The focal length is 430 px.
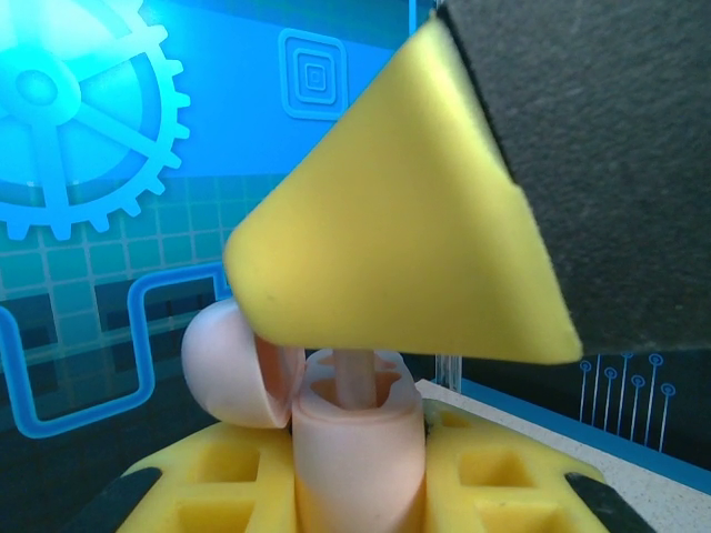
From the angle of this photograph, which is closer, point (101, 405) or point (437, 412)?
point (437, 412)

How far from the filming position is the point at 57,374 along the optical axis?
44.4 cm

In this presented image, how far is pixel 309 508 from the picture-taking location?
0.198 ft

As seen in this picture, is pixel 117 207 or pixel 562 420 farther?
pixel 562 420

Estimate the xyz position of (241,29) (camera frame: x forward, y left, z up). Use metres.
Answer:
(0.530, 0.141, 0.292)

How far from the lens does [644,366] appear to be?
613 mm

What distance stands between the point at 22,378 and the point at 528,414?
707 mm

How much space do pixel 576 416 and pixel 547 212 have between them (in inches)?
31.06

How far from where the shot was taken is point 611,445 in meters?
0.633

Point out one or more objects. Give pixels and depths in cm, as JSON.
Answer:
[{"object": "pink charging case", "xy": [358, 455], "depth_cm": 5.7}]

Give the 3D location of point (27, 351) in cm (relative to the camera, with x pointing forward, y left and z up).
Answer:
(42.6, 32.7, -8.5)

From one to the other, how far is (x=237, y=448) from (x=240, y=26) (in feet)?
1.891

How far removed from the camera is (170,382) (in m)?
0.524

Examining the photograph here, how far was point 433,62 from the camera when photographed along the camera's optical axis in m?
0.036

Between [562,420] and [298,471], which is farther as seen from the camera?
[562,420]

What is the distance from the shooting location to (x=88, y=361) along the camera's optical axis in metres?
0.462

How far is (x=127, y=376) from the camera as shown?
1.608ft

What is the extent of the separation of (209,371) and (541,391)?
789 mm
